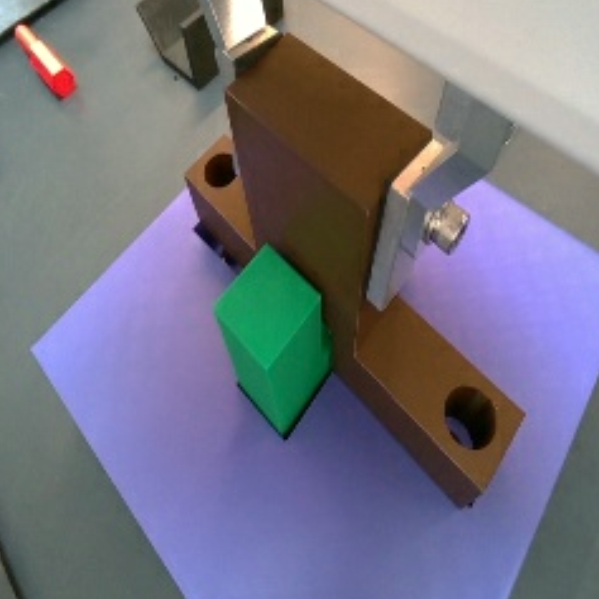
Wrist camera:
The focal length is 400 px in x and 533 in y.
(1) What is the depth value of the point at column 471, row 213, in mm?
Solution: 232 mm.
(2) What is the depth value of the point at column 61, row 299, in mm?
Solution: 290 mm.
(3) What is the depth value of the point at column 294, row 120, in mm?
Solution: 130 mm.
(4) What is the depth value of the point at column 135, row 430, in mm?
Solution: 191 mm.
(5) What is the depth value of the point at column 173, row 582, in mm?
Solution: 212 mm.
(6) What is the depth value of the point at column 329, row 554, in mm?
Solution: 165 mm.
